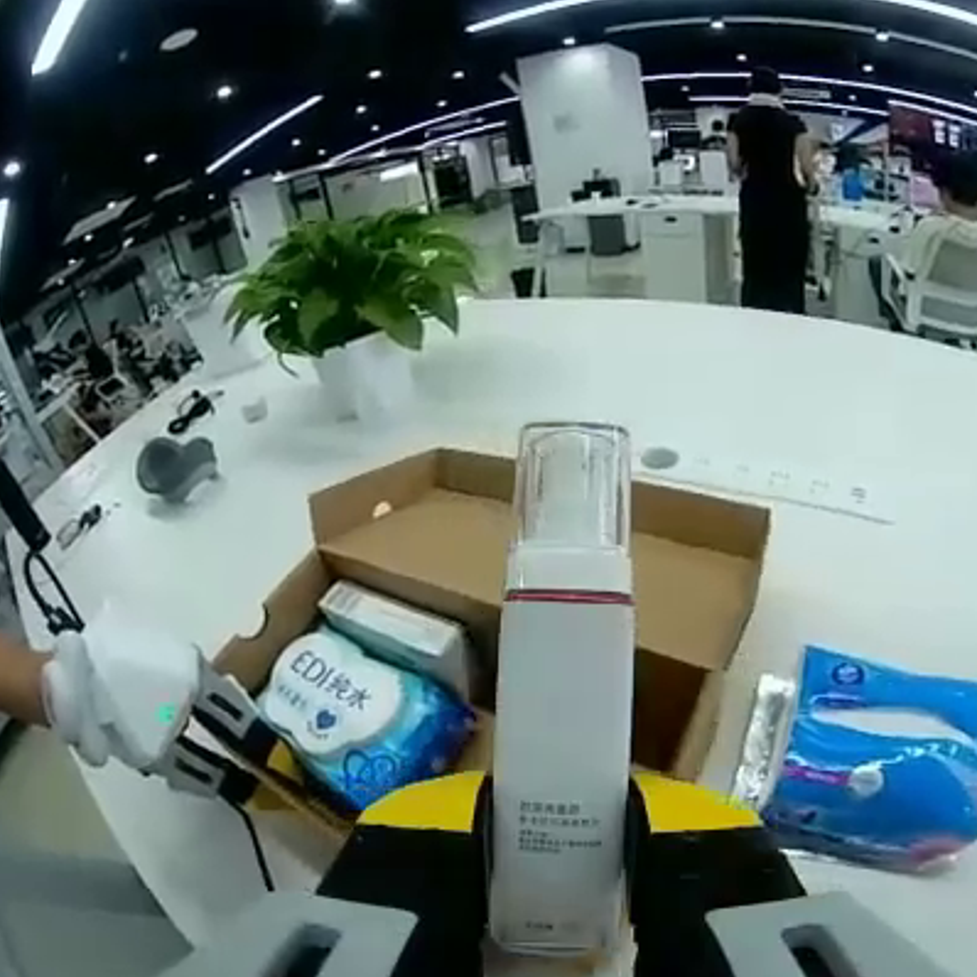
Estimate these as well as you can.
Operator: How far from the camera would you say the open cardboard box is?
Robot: 31.0 centimetres
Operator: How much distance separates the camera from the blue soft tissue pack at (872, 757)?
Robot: 20.2 centimetres
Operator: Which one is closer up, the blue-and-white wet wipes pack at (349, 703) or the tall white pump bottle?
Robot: the tall white pump bottle
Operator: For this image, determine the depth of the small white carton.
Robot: 32.0 centimetres
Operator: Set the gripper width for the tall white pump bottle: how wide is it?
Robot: 2.7 centimetres
